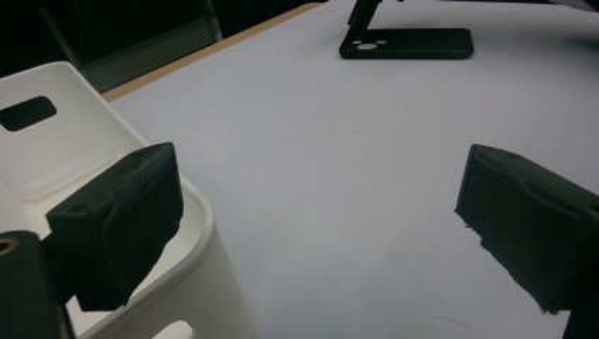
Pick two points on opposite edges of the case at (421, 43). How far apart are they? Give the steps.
Real size ≈ 16.5 cm
Edges: (342, 43), (471, 43)
Apparent size = 471 - 342 = 129 px
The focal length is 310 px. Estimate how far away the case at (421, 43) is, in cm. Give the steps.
Depth = focal length × real size / apparent size = 310 × 16.5 / 129 = 39.7 cm
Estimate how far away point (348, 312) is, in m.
0.168
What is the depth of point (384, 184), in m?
0.237
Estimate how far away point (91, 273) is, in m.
0.062
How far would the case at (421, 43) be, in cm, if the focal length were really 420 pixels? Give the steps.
Depth = focal length × real size / apparent size = 420 × 16.5 / 129 = 53.7 cm
